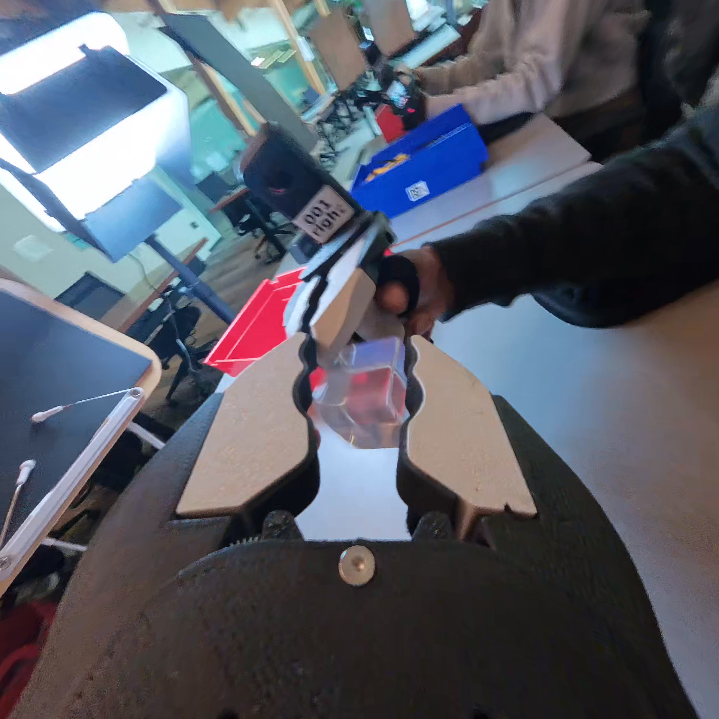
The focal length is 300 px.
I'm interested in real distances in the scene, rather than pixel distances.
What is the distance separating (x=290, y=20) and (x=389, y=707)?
755.2cm

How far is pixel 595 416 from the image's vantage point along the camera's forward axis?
260 millimetres

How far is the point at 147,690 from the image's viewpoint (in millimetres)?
38

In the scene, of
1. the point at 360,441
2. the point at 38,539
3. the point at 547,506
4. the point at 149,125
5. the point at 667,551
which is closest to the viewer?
the point at 547,506

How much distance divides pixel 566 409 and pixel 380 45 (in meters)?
2.483

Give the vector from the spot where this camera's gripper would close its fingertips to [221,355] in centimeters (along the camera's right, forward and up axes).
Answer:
(-23.9, 37.7, -0.2)

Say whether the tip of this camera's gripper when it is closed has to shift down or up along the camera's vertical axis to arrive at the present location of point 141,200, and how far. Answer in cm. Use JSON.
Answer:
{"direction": "up", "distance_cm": 29.1}

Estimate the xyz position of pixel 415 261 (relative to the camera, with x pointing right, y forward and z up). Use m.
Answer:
(0.045, 0.243, 0.079)

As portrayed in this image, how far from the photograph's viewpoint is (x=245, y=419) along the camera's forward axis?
8.3 centimetres

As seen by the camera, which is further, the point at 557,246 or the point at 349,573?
the point at 557,246

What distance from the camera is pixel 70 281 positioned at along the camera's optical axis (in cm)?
390.4

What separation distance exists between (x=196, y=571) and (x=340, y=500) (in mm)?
308

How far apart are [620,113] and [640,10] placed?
18.0 cm

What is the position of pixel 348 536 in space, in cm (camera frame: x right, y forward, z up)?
(-1.1, 30.2, -17.7)

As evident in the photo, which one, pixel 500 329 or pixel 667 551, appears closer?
pixel 667 551

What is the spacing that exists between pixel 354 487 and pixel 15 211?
5.520 meters

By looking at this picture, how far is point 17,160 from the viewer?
308 millimetres

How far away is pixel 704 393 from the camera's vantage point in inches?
9.18

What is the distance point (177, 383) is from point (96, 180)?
7.341ft

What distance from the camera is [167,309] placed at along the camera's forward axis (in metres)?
1.764

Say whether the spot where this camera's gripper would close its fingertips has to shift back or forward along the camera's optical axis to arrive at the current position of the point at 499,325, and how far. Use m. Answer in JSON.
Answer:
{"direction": "forward", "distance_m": 0.231}

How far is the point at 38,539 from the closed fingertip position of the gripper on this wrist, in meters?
0.408

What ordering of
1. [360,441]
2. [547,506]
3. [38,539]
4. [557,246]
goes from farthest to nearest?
[38,539]
[557,246]
[360,441]
[547,506]

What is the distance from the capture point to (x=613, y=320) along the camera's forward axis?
29.5 centimetres

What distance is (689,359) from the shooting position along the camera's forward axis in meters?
0.252

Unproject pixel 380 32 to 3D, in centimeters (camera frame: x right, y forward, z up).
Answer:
(12.6, 179.1, 194.2)

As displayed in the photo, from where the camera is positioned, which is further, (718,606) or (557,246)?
(557,246)
